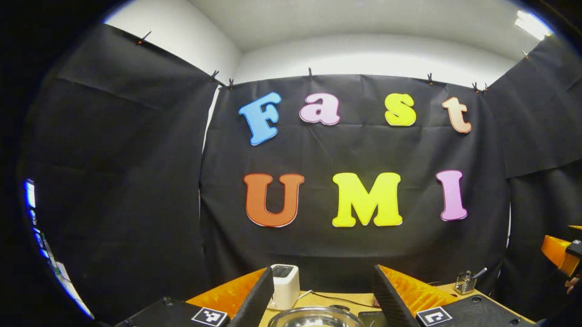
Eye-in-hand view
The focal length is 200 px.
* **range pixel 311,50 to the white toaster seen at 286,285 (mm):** 1919
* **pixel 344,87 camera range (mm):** 1087
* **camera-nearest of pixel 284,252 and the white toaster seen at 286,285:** white toaster seen at 286,285
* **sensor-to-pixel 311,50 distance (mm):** 1529
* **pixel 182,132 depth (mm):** 994
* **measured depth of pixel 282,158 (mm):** 1021
